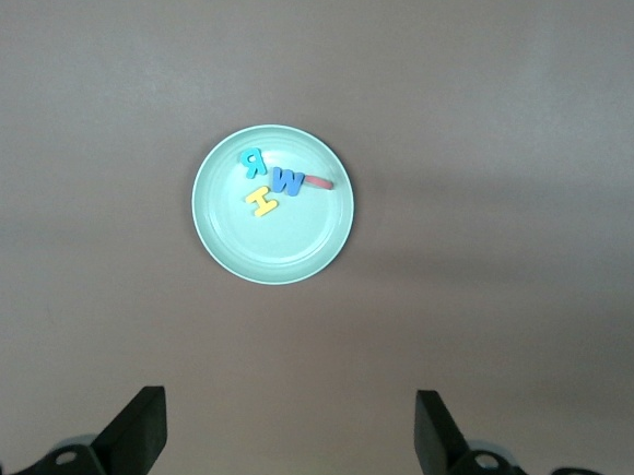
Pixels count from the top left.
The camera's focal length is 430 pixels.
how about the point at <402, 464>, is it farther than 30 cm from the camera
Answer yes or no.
Yes
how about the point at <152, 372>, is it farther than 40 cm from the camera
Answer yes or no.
Yes
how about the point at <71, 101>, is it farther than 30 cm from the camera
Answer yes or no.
Yes
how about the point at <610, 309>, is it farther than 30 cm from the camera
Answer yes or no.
Yes
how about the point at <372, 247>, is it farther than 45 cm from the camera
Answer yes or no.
Yes
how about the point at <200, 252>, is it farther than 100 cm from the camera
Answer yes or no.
No
